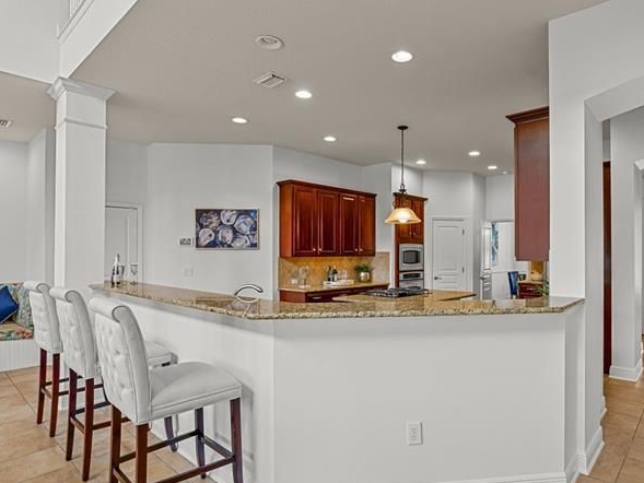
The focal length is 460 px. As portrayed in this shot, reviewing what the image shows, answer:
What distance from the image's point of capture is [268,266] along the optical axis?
6369 mm

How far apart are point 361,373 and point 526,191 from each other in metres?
2.03

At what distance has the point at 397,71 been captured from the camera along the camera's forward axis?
11.7 ft

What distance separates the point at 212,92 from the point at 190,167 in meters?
2.26

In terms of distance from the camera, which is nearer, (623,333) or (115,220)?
(623,333)

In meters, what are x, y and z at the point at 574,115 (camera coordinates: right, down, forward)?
(1.49, -0.74, 2.53)

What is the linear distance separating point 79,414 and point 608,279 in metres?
4.95

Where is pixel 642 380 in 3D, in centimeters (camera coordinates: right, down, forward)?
(327, 142, 422)

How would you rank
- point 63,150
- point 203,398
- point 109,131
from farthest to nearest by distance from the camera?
point 109,131 > point 63,150 > point 203,398

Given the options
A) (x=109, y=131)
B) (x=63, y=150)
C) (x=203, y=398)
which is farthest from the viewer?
(x=109, y=131)

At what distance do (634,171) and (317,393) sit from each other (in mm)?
4180

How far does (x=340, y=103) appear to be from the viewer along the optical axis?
173 inches

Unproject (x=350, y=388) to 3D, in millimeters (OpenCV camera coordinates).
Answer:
(159, 748, 2295)

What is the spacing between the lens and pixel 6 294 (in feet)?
19.7

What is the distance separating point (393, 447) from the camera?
2287mm

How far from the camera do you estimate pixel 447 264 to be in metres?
7.82

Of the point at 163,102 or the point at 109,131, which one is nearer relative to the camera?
the point at 163,102

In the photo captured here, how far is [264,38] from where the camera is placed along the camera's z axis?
10.3ft

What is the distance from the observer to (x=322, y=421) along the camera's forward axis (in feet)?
7.53

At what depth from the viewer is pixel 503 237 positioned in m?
8.78

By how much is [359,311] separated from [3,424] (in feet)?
10.5

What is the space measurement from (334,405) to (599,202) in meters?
2.07

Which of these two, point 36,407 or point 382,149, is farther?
point 382,149
